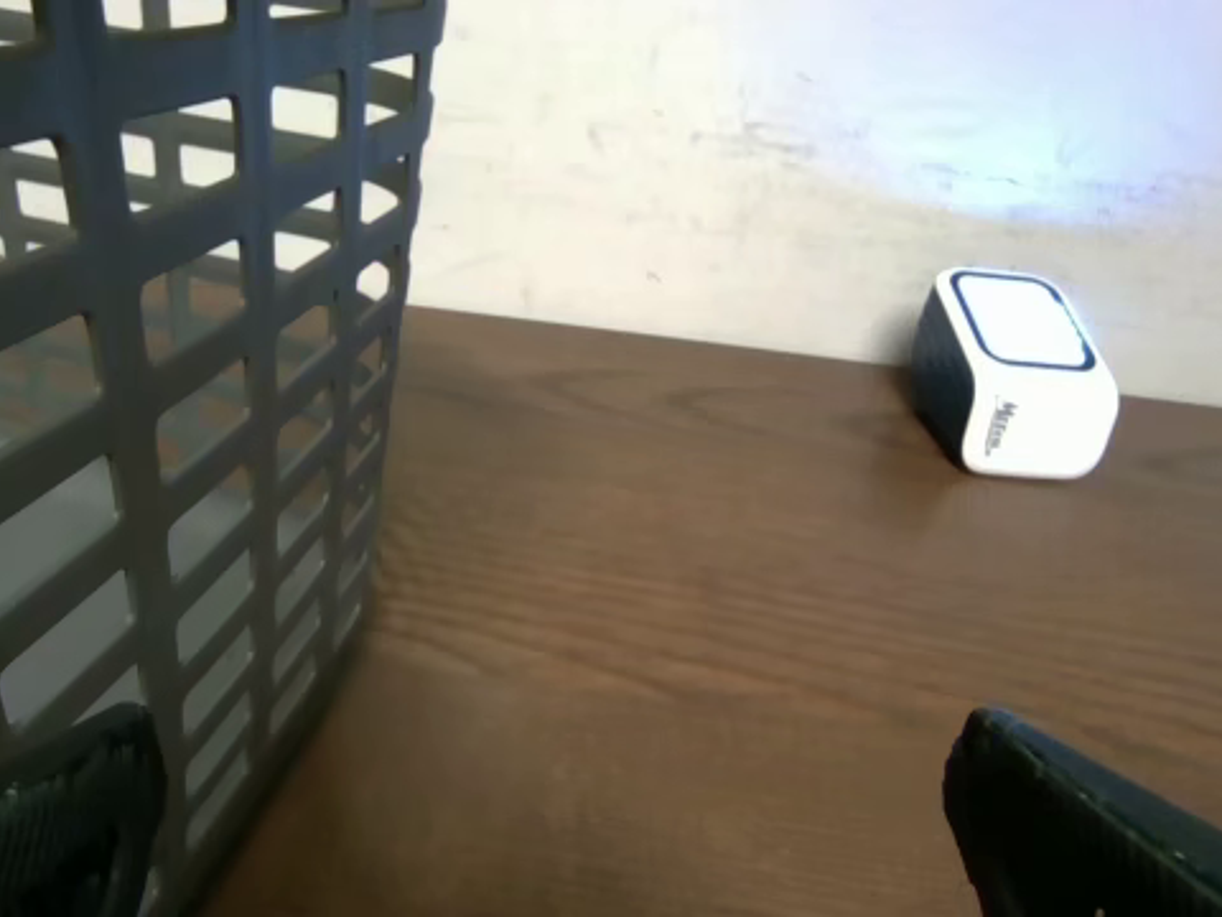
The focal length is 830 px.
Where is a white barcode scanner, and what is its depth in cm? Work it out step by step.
Position in the image: (1011, 378)
Edges: (911, 366), (1114, 380)
Apparent span = √((1114 - 911)² + (380 - 366)²) = 203 px
Real span ≈ 11.6 cm
Distance = focal length · real span / apparent span = 830 · 11.6 / 203 = 47.4 cm
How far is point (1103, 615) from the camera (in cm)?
39.4
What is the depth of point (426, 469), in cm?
43.5
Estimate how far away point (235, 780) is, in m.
0.228
